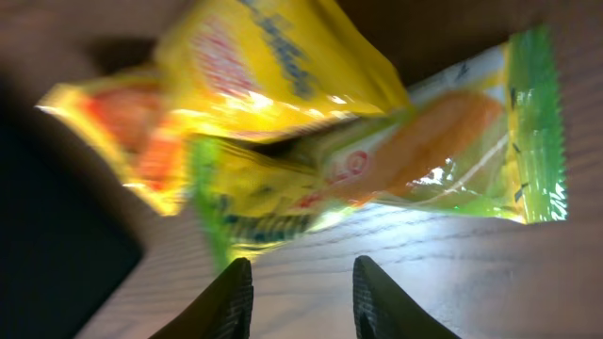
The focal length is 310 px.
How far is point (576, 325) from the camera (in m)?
0.134
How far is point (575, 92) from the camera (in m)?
0.090
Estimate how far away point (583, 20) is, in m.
0.082
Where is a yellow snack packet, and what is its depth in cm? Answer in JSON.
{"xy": [273, 69], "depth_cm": 8.6}
